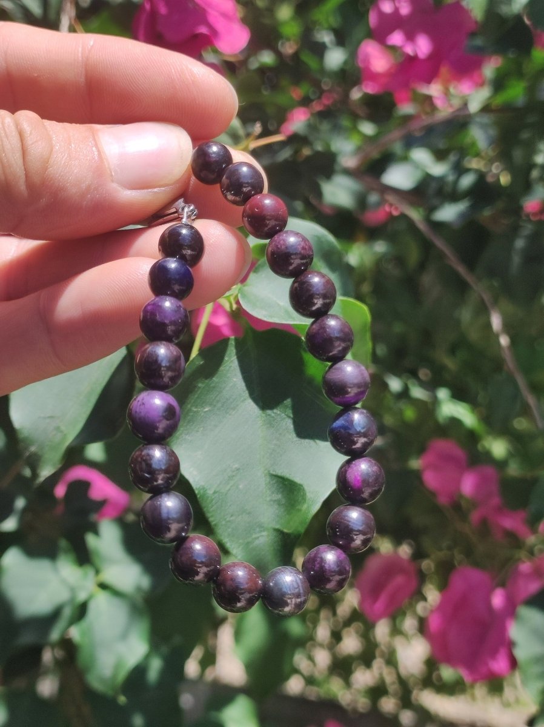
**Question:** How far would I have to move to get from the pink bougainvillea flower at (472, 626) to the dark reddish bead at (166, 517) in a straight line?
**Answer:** Roughly 12.7cm

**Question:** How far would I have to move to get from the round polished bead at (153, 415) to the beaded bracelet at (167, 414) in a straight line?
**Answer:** Roughly 0.2cm

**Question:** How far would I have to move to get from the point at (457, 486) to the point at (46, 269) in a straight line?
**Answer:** Roughly 12.5cm

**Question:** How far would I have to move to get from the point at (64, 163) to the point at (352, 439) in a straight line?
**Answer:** Roughly 6.8cm

